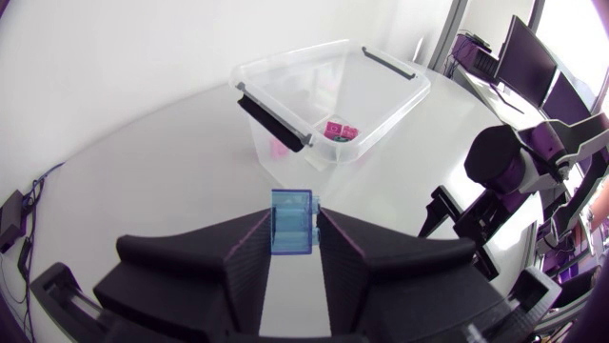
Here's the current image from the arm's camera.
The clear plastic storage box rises 0.176 metres from the table.
